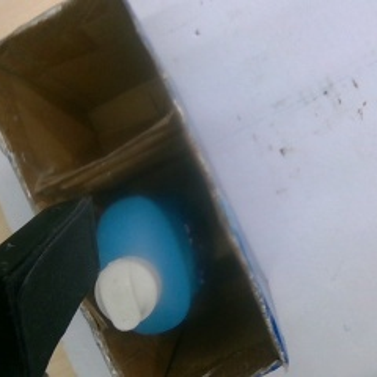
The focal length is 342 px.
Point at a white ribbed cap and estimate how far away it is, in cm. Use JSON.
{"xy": [143, 276], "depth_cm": 16.9}
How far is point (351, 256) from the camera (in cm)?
35.6
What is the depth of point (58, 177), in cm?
21.2
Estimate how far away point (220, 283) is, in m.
0.357
